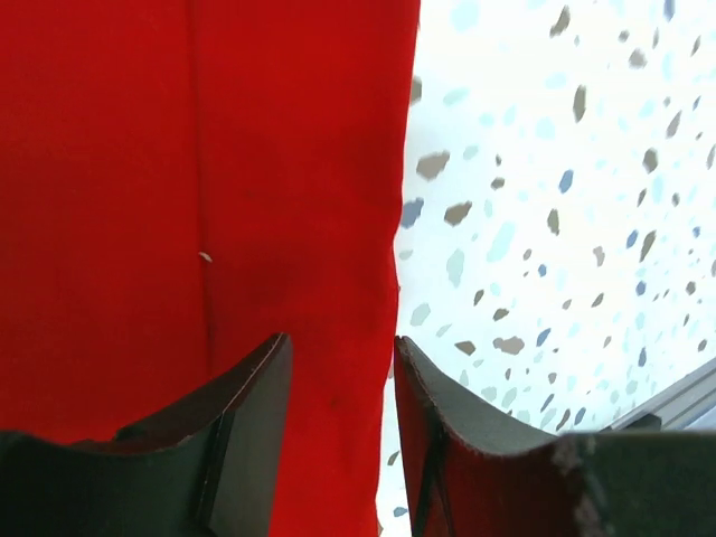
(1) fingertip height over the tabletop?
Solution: 50 millimetres.
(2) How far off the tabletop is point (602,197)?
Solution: 0 millimetres.
